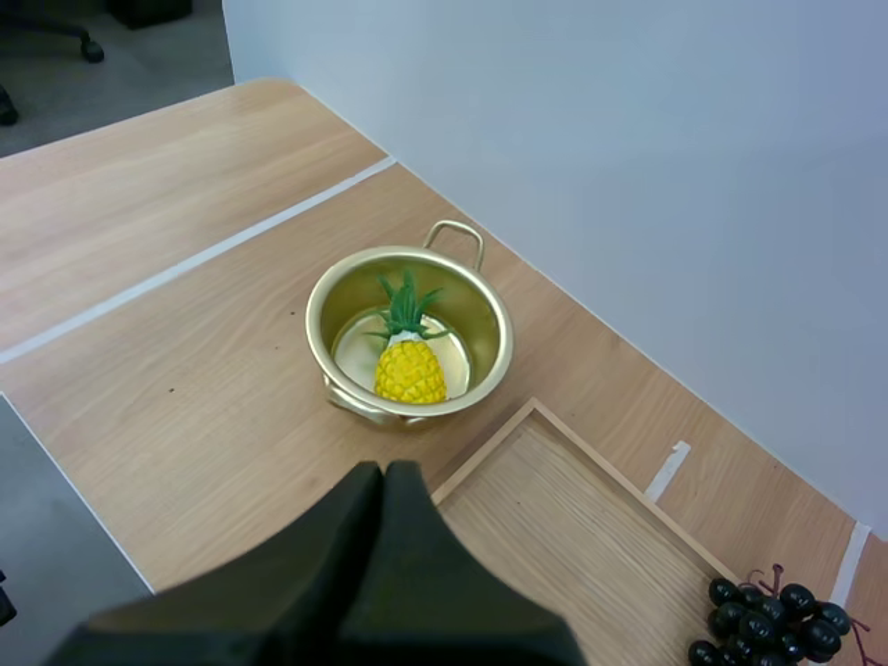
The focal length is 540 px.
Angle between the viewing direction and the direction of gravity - 37°
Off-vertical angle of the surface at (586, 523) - 89°
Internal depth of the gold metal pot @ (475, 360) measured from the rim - 69mm
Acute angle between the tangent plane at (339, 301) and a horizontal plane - 81°
